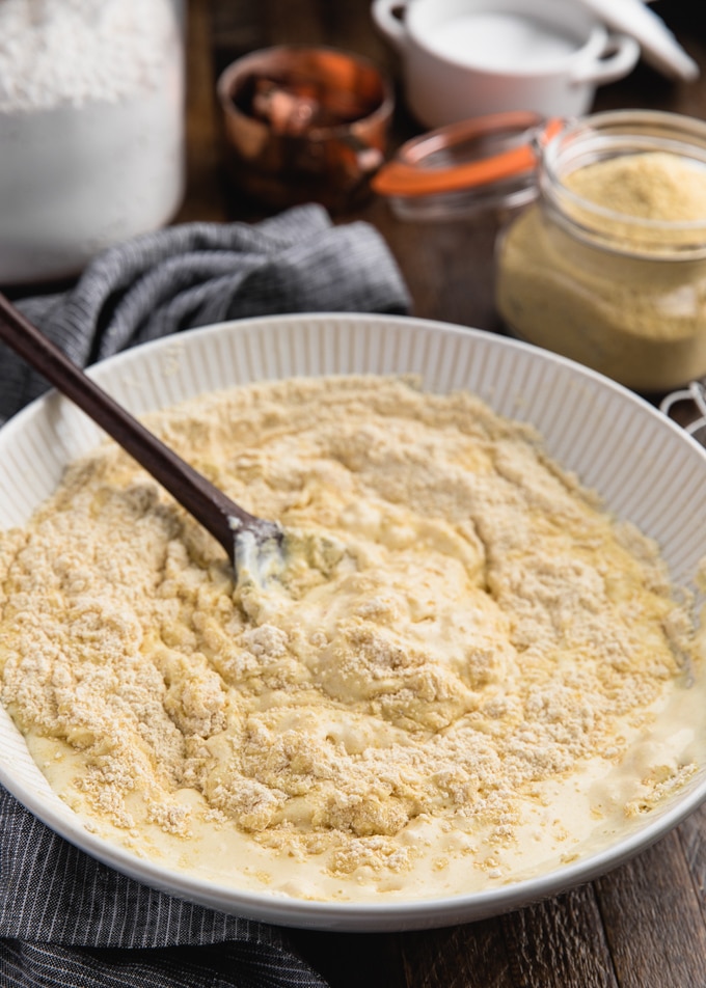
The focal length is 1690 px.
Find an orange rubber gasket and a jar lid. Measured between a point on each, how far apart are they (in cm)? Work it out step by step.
Orange rubber gasket: pixel (468, 171), depth ≈ 78.5 cm
Jar lid: pixel (467, 167), depth ≈ 78.7 cm
Gap across the image ≈ 0.2 cm
Depth gap = 78.7 - 78.5 = 0.2 cm
Distance = √(gap across the image² + depth gap²) = √(0.2² + 0.2²) = 0.3 cm
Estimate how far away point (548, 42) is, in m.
0.88
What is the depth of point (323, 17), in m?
0.99
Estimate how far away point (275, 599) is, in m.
0.63
